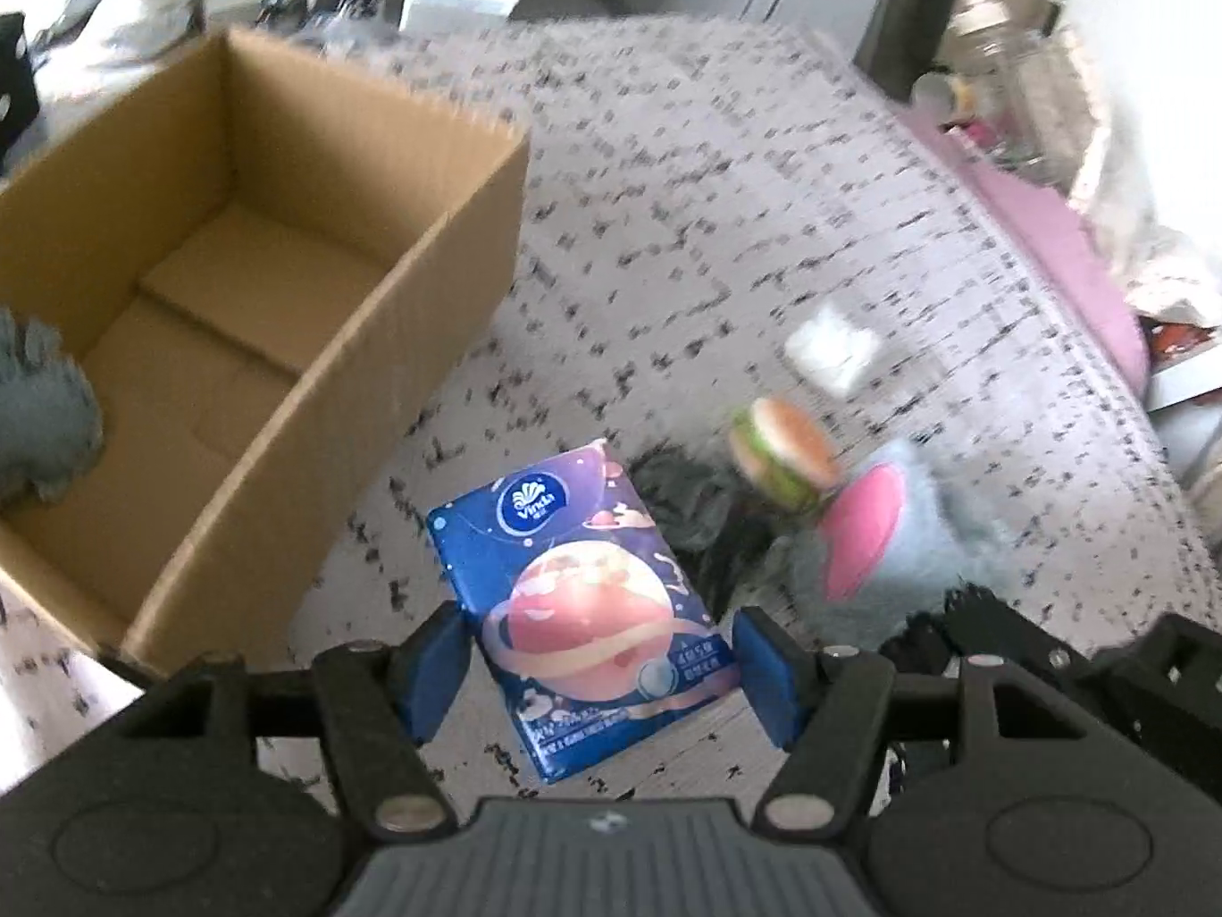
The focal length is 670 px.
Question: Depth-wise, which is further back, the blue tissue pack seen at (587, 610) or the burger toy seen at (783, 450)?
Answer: The burger toy

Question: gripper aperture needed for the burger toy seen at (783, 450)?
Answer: 4.6 centimeters

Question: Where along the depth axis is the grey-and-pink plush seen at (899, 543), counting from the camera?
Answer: 20.5 centimeters

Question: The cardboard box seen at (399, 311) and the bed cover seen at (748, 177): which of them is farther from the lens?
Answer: The bed cover

